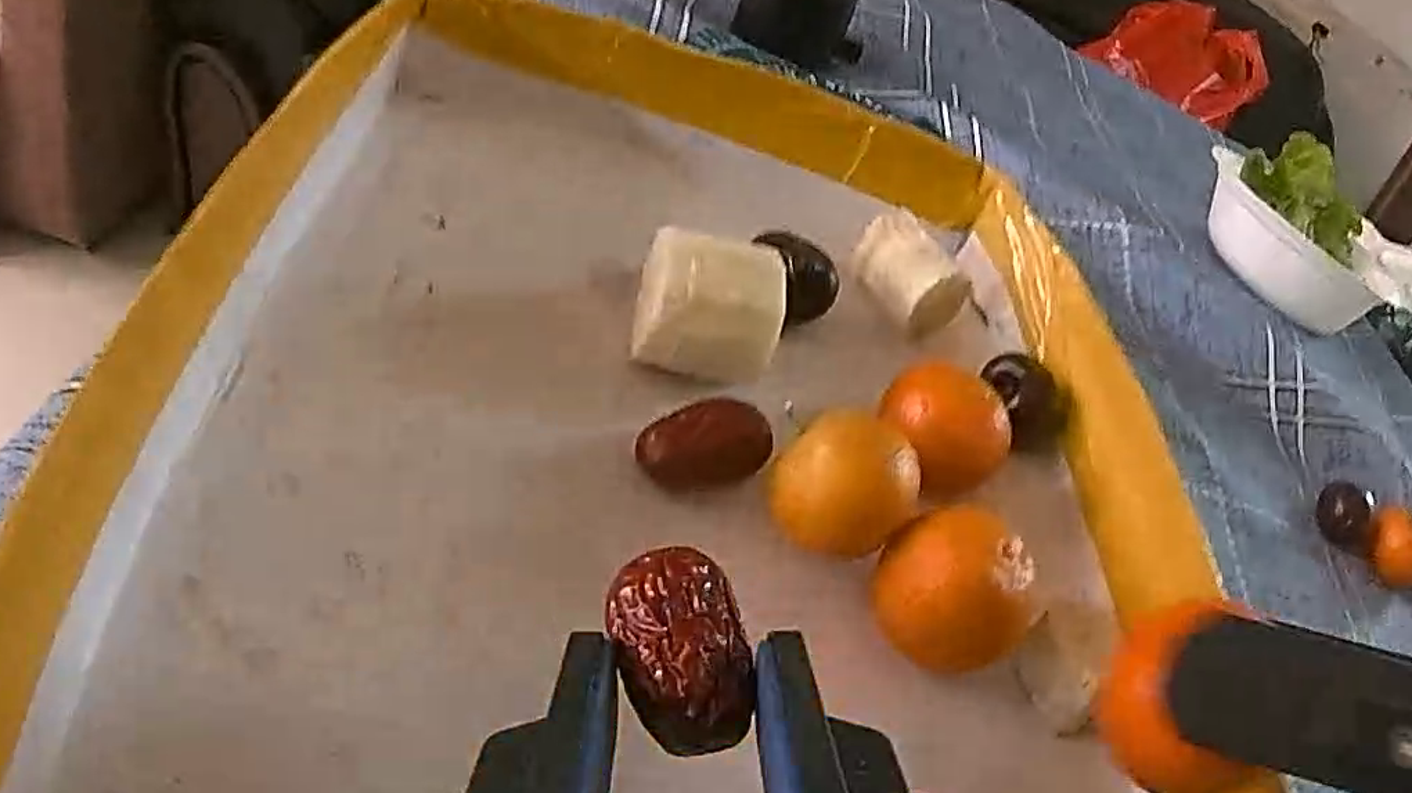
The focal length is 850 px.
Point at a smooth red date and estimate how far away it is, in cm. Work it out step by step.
Position in the image: (705, 446)
Endpoints: (634, 457), (773, 434)
Size in pixels = √((773 - 634)² + (457 - 434)²) = 141 px
True size ≈ 3.2 cm
Depth = focal length × true size / size in pixels = 850 × 3.2 / 141 = 19.3 cm
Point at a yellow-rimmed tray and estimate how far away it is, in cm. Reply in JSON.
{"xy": [42, 527], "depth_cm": 10.0}
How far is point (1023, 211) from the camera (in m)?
0.276
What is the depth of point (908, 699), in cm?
17.3
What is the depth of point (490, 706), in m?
0.143
